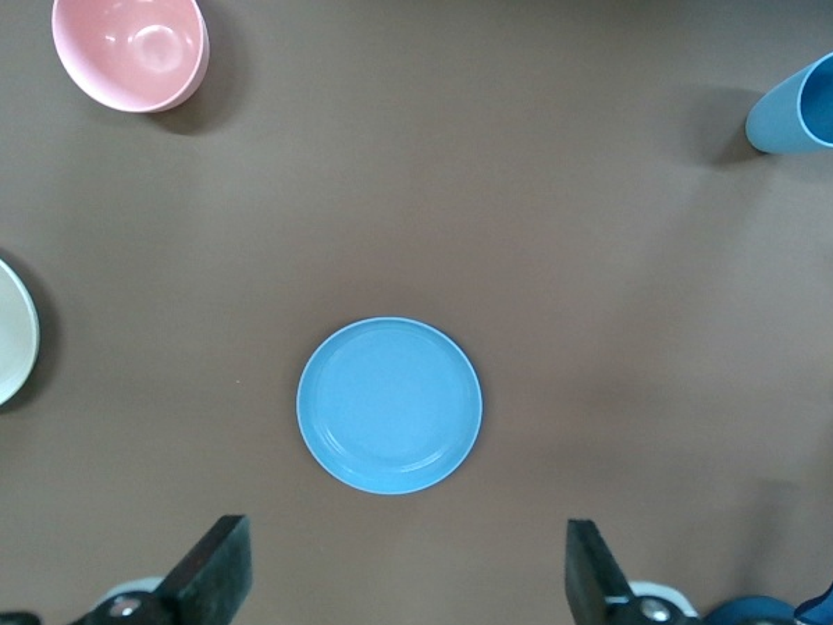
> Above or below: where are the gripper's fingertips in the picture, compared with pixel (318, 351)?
Below
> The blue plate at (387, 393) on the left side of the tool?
Yep
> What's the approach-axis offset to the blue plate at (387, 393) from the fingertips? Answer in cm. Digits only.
43
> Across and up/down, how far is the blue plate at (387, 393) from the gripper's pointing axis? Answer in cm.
left 5, down 5
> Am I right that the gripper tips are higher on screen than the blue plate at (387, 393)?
Nope
